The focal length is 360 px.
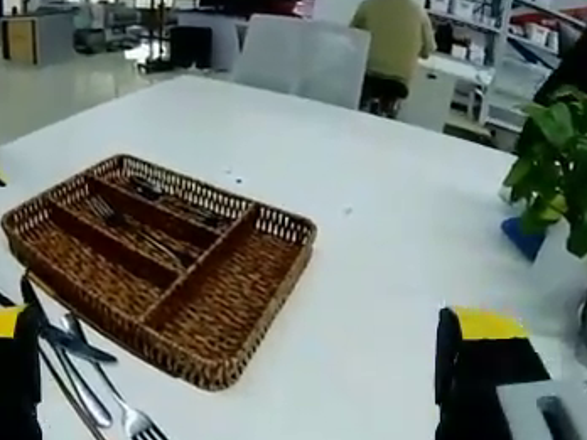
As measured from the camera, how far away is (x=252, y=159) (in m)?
0.710

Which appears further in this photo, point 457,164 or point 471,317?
point 457,164

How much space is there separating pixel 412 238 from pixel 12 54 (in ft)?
19.058

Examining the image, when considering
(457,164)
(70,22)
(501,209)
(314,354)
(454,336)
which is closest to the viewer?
(454,336)

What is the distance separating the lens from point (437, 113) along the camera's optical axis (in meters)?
2.689

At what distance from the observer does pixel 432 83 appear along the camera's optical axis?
8.405ft

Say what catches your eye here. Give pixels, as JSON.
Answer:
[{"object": "tray", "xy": [231, 344]}]

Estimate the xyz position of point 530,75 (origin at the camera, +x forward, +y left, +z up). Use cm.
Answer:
(193.0, -169.9, 88.5)

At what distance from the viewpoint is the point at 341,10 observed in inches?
179.04

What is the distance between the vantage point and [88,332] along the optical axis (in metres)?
0.324

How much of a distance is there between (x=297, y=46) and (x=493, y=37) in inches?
174.96

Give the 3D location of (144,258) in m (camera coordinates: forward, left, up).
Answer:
(0.382, 0.167, -0.048)

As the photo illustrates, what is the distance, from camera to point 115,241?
1.283 feet

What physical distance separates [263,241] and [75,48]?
18.321ft

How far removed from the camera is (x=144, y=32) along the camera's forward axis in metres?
4.666

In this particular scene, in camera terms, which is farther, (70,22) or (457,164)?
(70,22)

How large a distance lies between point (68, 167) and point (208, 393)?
50.0cm

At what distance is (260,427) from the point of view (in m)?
0.290
